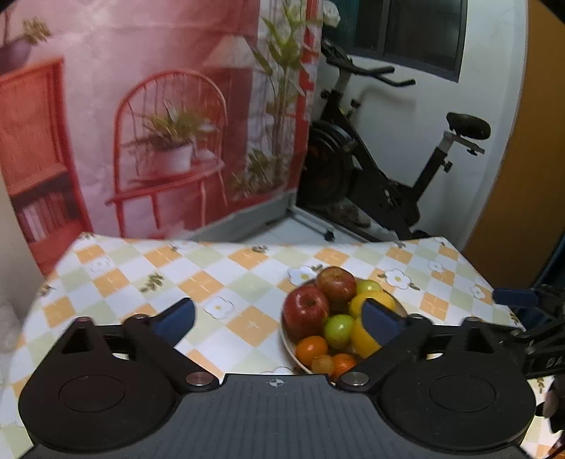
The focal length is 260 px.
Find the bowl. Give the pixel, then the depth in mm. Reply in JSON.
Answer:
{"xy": [287, 347], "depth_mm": 302}

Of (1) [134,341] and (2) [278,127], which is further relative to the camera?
(2) [278,127]

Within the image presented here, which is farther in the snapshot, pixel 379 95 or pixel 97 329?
pixel 379 95

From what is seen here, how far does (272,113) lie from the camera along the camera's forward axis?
1012 mm

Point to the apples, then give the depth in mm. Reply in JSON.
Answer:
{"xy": [305, 310], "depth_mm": 316}

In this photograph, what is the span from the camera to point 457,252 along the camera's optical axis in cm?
56.1

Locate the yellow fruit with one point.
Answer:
(381, 298)

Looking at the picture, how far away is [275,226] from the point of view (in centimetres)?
146.4

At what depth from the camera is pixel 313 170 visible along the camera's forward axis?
1.396 m

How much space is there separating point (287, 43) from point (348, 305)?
101.6 cm

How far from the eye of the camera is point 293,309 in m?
0.320

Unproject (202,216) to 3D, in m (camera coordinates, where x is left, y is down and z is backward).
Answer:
(0.291, -0.087, -0.992)

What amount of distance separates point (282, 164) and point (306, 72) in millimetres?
452

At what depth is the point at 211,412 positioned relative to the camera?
48 mm

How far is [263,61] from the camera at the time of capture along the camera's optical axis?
83.2 cm

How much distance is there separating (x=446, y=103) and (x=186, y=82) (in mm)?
1221

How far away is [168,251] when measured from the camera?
18.34 inches

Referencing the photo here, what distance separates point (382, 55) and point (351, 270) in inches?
57.66

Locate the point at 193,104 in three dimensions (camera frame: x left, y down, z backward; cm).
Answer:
(26.4, -42.2, -72.6)

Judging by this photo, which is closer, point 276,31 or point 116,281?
point 116,281
